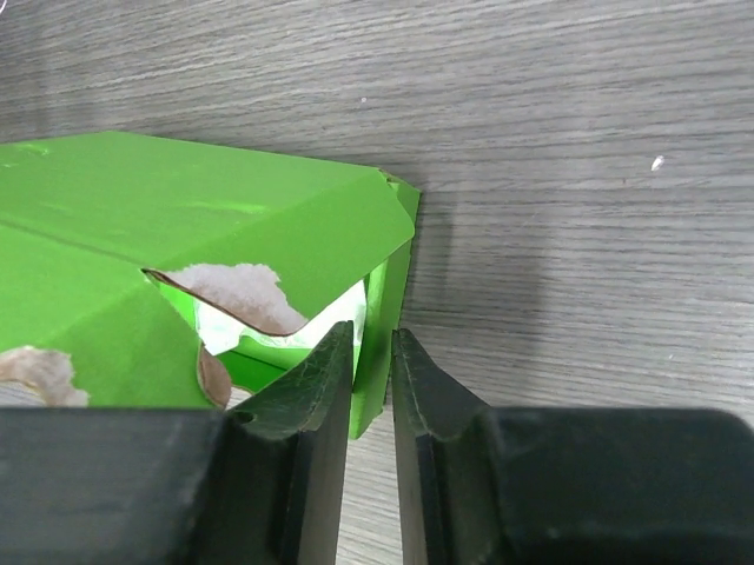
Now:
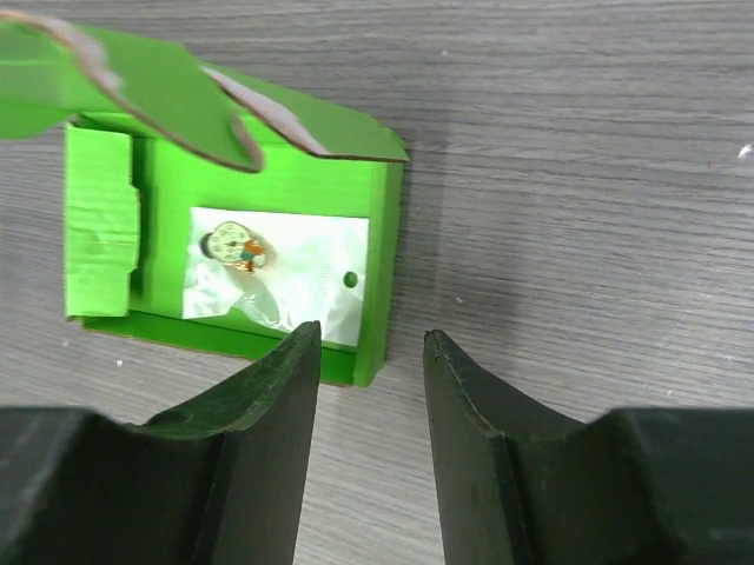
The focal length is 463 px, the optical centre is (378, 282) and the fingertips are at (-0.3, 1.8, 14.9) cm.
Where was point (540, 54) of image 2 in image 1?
[449, 90]
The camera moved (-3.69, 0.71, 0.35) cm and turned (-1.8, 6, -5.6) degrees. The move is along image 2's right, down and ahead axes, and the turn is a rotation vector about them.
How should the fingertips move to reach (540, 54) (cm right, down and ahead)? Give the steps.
Same point in image 1: (449, 90)
Lens distortion: small
Without the rotation = (449, 90) rotated by (1.8, -6, 5.6) degrees = (420, 81)
Parallax in x = 420 - 540 = -120 px
Pixels from centre = 420 - 378 = 42 px
Depth = (focal length * move right - pixels from centre * move ahead) / parallax = (463 * (-3.69) - 42 * 0.35) / (-120) = (-1708.47 - 14.7) / (-120) = -1723.17 / (-120) = 14.4 cm
Right of the camera = (x - centre x) * depth / focal length = (540 - 378) * 14.4 / 463 = 5.0 cm
Down from the camera = (y - centre y) * depth / focal length = (54 - 282) * 14.4 / 463 = -7.1 cm
Offset = (right, down, depth) - fingertips = (5.0, -7.1, 14.4) - (-0.3, 1.8, 14.9) = (5.3, -8.9, -0.5) cm
Between the fingers? no
